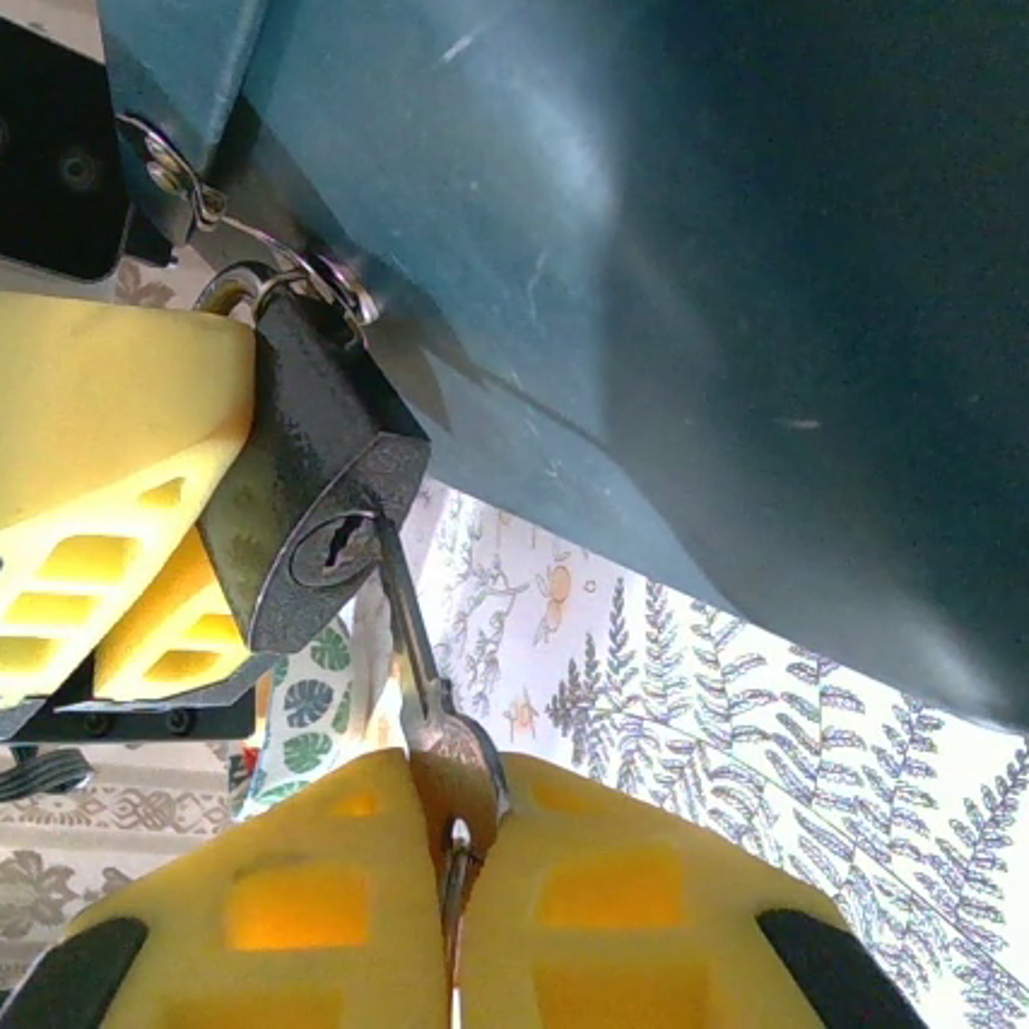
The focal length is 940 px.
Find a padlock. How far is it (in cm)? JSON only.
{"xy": [331, 461], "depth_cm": 9.5}
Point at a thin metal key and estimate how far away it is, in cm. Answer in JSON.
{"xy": [456, 762], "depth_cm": 8.3}
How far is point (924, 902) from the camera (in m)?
0.145
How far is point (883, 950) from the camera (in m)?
0.151
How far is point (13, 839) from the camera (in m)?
0.653
